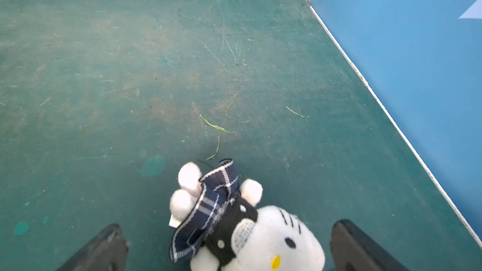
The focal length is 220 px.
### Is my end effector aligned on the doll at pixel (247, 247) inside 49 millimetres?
Yep.

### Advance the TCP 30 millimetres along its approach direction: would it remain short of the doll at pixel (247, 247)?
Nope.

